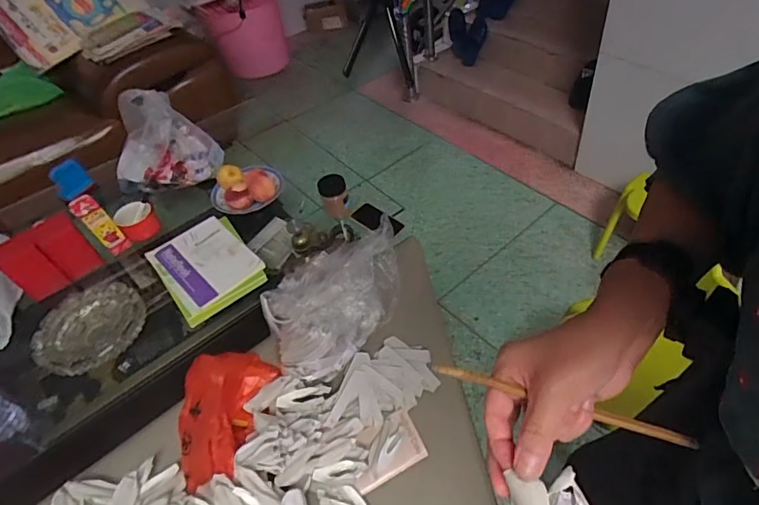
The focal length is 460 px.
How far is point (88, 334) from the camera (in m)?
1.035
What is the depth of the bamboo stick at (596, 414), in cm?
33.0
